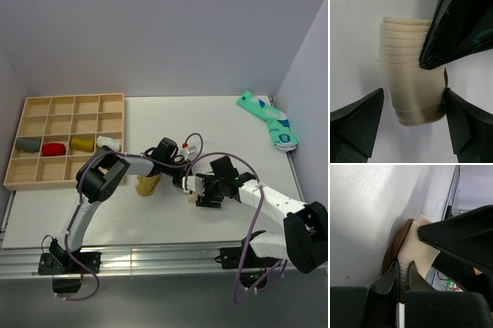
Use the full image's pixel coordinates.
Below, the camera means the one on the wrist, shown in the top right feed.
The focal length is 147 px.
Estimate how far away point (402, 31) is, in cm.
11.9
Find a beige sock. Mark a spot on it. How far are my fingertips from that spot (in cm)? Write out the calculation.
Where the fingertips would meet: pixel (413, 91), depth ≈ 14.9 cm
Beige sock: pixel (408, 78), depth ≈ 12.8 cm
Forward = object depth − fingertip depth = 12.8 − 14.9 = -2.1 cm
Right of the fingertips ≈ -0.4 cm
Down from the fingertips ≈ -1.4 cm
Total distance = √(forward² + right² + down²) = √((-2.1)² + (-0.4)² + (-1.4)²) = 2.6 cm
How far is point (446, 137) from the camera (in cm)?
21.5
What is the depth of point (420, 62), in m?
0.13
